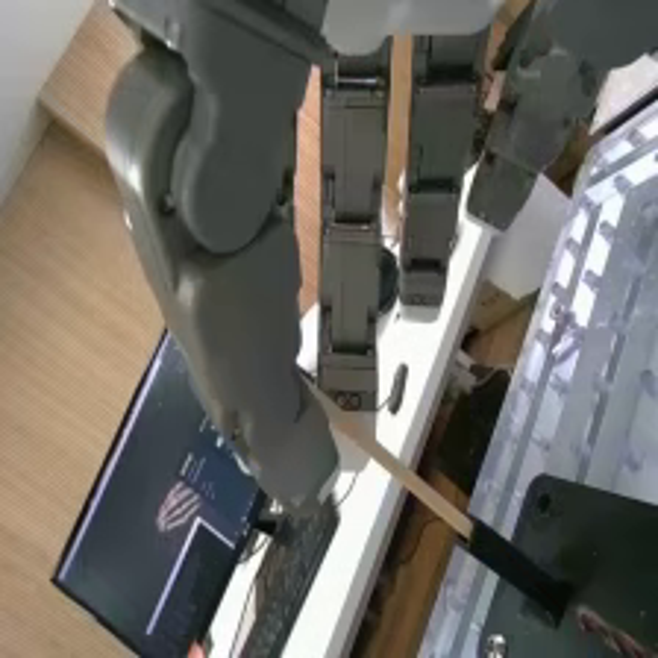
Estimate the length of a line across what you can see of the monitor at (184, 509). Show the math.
True size ≈ 32.3 cm
Opposite edges: (102, 472), (246, 537)
Size in pixels = √((246 − 102)² + (537 − 472)²) = 158 px
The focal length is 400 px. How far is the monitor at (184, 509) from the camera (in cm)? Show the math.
Distance from the camera = focal length × true size ÷ size in pixels = 400 × 32.3 ÷ 158 = 81.8 cm
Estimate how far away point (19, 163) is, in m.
2.324
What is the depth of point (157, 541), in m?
0.833
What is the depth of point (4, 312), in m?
2.361
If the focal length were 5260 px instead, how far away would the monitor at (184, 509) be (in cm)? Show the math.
Distance from the camera = focal length × true size ÷ size in pixels = 5260 × 32.3 ÷ 158 = 1075.3 cm
